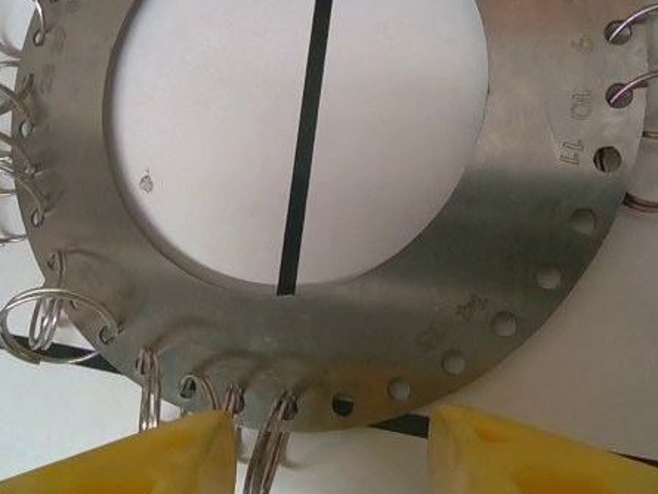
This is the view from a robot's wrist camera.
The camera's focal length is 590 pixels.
| TCP line-up move for the perforated disc at column 398, row 336 | right 1.3 cm and up 0.4 cm |
| remaining fingertip advance to the perforated disc at column 398, row 336 | 2.2 cm |
